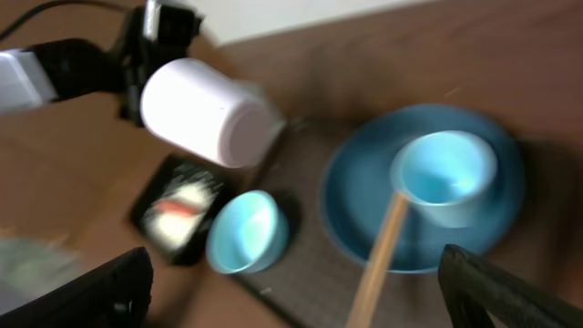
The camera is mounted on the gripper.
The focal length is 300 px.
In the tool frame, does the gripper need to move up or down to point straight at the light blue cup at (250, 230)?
Shift down.
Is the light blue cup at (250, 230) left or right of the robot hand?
My answer: left.
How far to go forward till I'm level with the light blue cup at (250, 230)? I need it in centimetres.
That'd be 30.7 centimetres.
